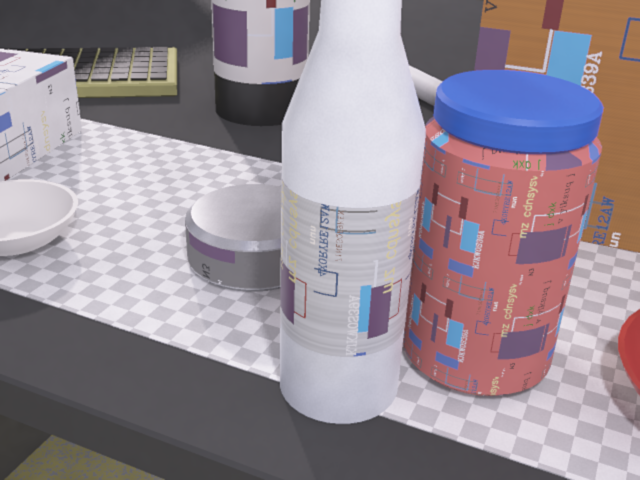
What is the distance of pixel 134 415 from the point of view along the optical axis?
0.359 meters

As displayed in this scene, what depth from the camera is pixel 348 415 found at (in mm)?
356

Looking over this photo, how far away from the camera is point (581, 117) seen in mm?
312

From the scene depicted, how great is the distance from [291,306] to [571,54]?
256mm

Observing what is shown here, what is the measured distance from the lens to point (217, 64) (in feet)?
2.250

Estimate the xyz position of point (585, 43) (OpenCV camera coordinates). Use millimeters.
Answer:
(162, -120, 462)

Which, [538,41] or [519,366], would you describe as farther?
[538,41]

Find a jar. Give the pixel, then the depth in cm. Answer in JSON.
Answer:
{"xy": [499, 227], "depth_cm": 32.6}

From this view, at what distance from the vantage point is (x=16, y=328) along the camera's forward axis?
1.363 ft

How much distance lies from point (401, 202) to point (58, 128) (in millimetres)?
414

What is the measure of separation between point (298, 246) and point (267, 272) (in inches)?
4.94

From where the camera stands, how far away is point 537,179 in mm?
314

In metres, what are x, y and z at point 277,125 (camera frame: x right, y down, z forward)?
(-0.039, -0.105, 0.695)

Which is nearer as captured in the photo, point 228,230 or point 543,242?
point 543,242

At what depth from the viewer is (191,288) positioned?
17.89 inches

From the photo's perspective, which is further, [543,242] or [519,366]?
[519,366]

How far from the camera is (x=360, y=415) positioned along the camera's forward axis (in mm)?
358

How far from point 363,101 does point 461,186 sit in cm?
6.6
